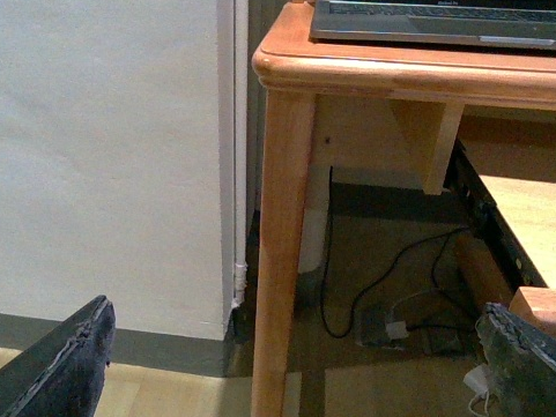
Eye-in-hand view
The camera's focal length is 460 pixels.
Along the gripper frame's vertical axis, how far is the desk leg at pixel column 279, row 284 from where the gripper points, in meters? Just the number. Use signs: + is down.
0.210

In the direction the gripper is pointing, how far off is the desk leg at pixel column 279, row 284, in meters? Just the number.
0.281

